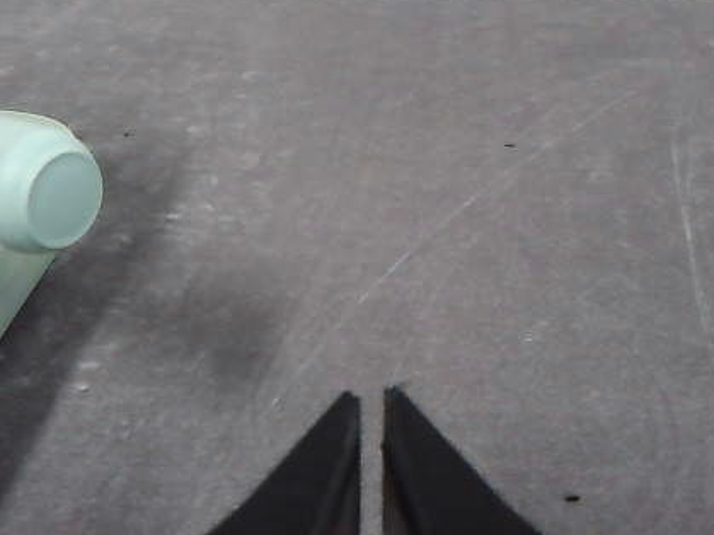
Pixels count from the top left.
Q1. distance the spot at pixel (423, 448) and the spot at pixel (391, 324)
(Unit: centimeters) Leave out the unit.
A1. 21.7

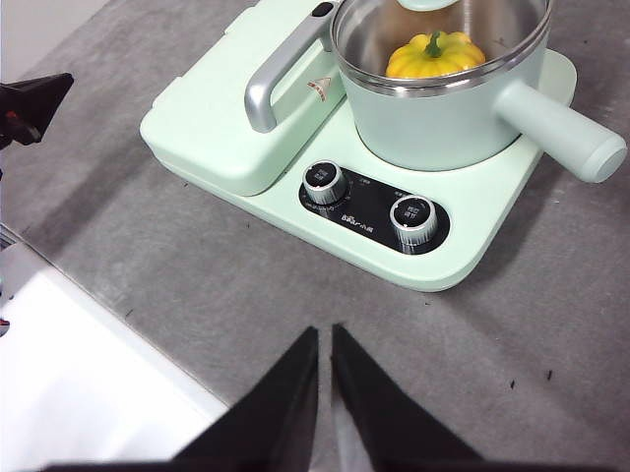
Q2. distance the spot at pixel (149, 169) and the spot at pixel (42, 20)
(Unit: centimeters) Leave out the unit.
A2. 45.0

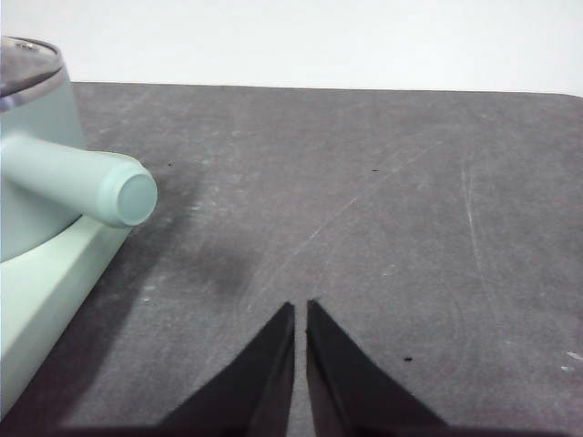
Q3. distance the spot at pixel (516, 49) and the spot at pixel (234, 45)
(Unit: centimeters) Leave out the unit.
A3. 43.5

